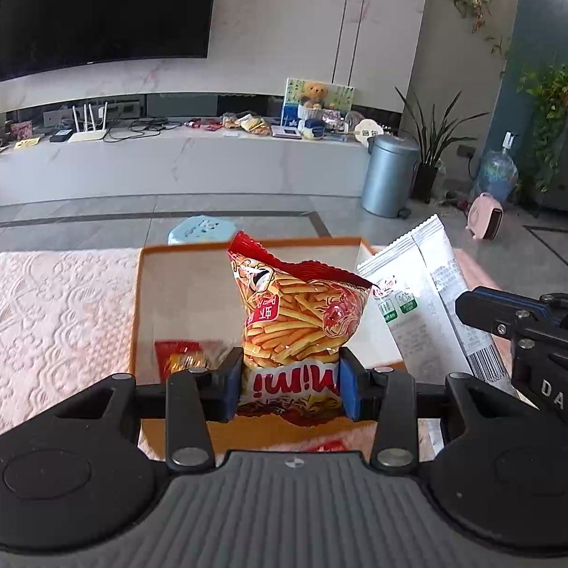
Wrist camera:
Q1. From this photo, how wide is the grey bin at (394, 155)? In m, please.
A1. That'd be about 0.242 m.

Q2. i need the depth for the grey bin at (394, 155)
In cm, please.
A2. About 161.9 cm from the camera.

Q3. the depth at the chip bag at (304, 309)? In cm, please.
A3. Looks like 14.6 cm.

